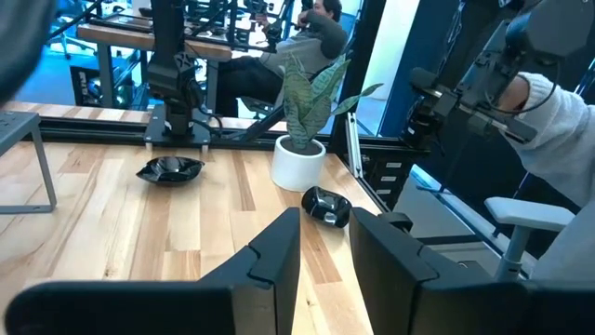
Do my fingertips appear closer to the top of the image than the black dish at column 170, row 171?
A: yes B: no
B
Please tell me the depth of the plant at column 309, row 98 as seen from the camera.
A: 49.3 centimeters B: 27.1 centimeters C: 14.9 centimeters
A
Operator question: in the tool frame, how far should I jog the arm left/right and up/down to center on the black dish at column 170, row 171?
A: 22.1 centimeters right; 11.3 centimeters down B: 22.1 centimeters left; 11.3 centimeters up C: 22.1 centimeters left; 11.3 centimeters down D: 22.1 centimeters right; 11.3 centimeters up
C
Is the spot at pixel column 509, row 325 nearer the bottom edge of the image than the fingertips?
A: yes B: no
A
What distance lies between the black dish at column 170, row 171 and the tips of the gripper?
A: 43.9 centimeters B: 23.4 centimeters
A
